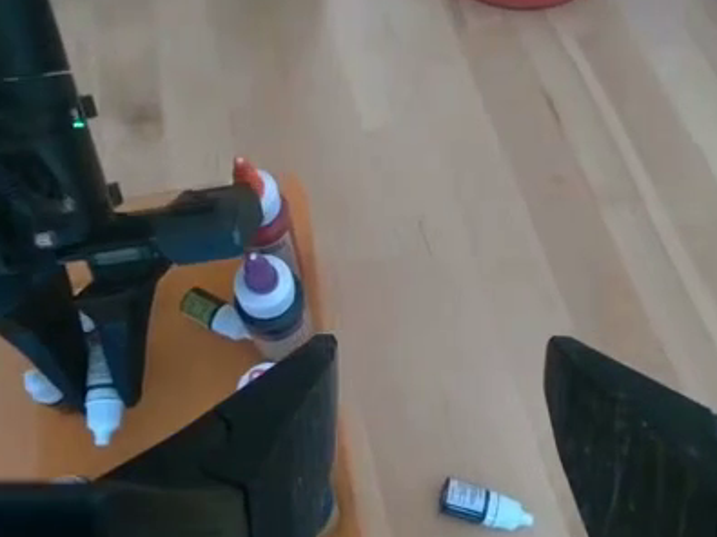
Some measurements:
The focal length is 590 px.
**Question:** So is the point at (68, 416) further from the camera than 77 centimeters, would you say?
**Answer:** No.

**Question:** Give the depth of the point at (142, 263) relative to the camera.
**Answer:** 25.1 centimeters.

**Question:** How far would I have to move to get from the point at (44, 361) to the point at (68, 416) in a straight line?
**Answer:** 8.8 centimeters.

**Question:** Of the point at (98, 42) and the point at (491, 416), which is a longer way from the camera?
**Answer:** The point at (98, 42).

**Question:** How far away does the point at (44, 361) sit from the point where this was shot?
**Answer:** 27.2 centimeters.

**Question:** What is the depth value of the point at (396, 347)?
**Answer:** 35.9 centimeters.

